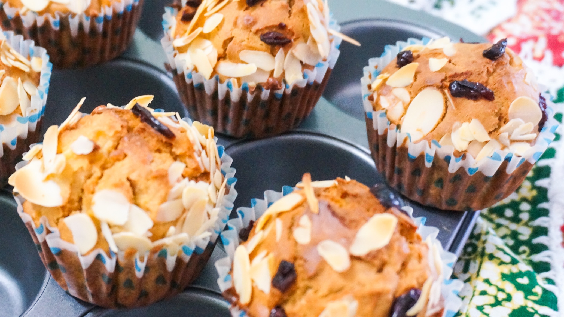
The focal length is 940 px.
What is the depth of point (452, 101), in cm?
33.6
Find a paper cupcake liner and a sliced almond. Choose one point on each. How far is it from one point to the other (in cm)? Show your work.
Paper cupcake liner: at (135, 269), depth ≈ 29.8 cm
Sliced almond: at (242, 275), depth ≈ 28.6 cm
Difference in the image plane ≈ 3.4 cm
Depth difference = 29.8 − 28.6 = 1.2 cm
Straight-line distance = √(difference in the image plane² + depth difference²) = √(3.4² + 1.2²) = 3.6 cm
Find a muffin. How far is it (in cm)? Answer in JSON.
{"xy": [125, 202], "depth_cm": 29.6}
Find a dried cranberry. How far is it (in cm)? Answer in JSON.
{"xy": [470, 90], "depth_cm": 33.3}
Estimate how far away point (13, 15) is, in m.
0.384
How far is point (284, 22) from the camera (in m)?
0.356
